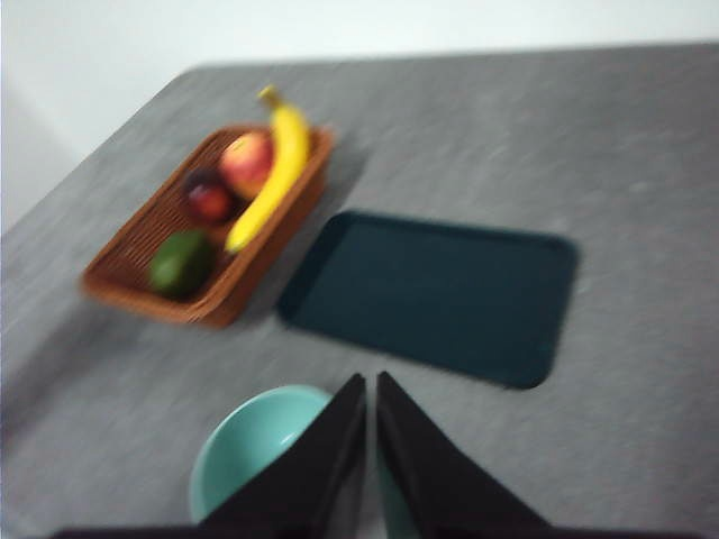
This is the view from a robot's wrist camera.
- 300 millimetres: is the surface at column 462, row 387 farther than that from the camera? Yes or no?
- yes
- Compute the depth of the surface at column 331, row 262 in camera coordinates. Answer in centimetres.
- about 54.1 centimetres
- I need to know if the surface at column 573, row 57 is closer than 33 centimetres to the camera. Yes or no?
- no
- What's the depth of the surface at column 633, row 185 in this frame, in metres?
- about 0.498 metres
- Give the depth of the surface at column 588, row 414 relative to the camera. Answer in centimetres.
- about 37.0 centimetres
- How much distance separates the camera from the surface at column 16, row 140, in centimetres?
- about 114.8 centimetres
